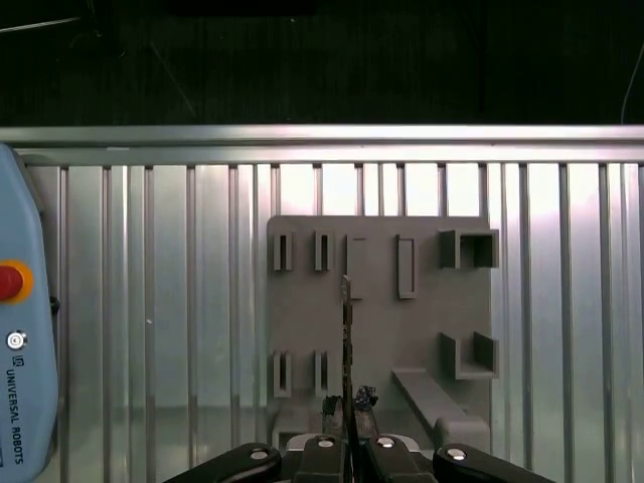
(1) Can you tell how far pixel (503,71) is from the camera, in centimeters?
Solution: 118.7 centimeters
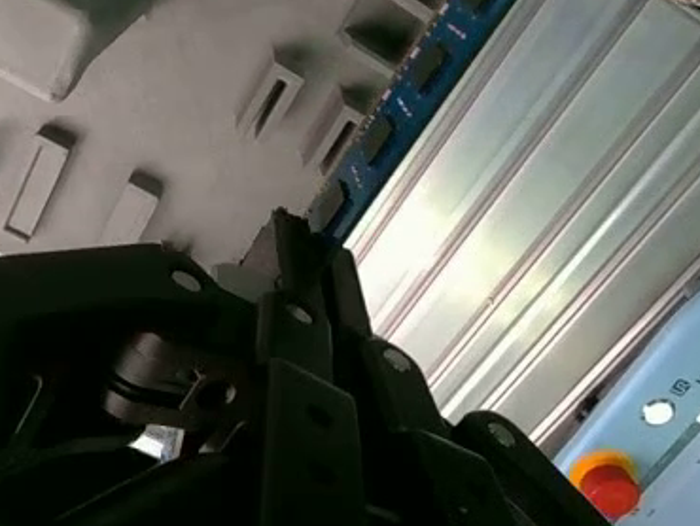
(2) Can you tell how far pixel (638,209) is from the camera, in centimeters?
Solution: 40.3 centimeters
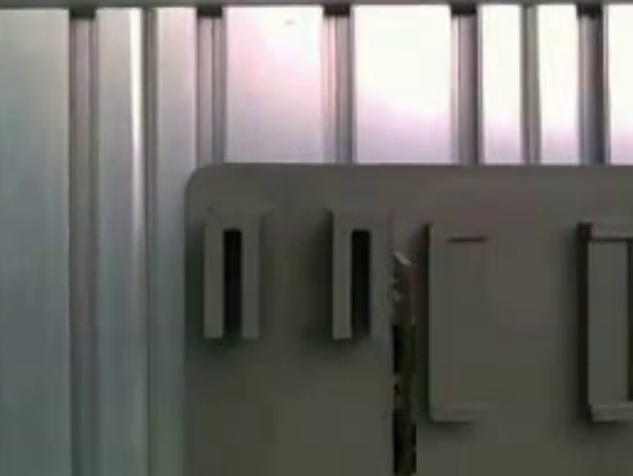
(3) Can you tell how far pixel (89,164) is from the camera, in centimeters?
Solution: 30.4 centimeters
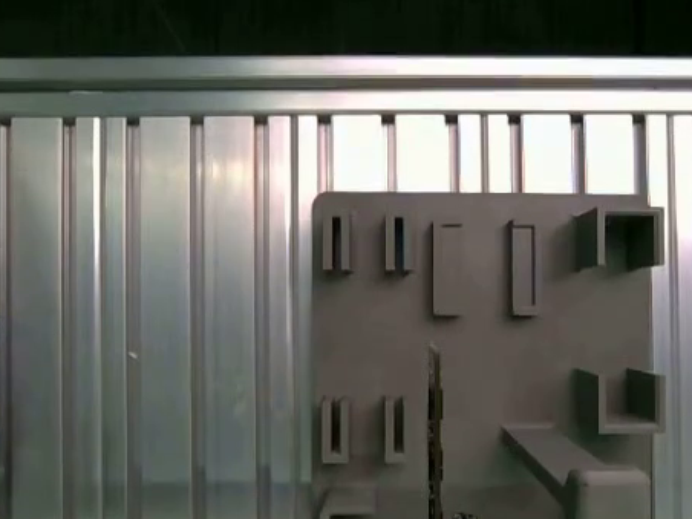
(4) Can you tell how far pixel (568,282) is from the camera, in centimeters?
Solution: 36.2 centimeters
